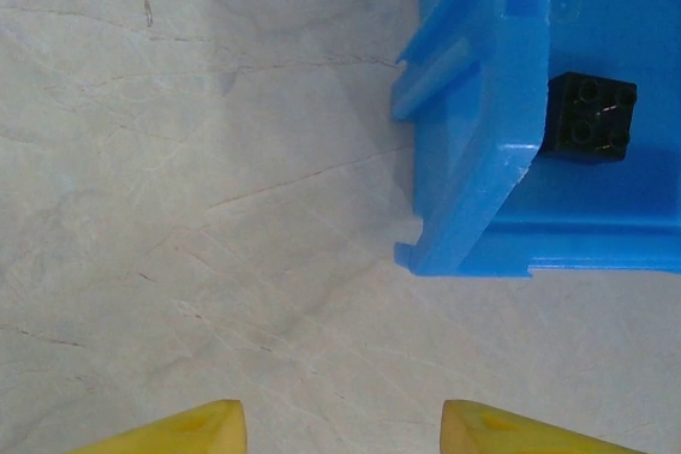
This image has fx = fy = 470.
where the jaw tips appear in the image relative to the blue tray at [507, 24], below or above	below
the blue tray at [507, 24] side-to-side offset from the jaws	3.3 centimeters right
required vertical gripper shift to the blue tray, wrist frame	7.1 centimeters up
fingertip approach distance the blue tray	3.5 centimeters
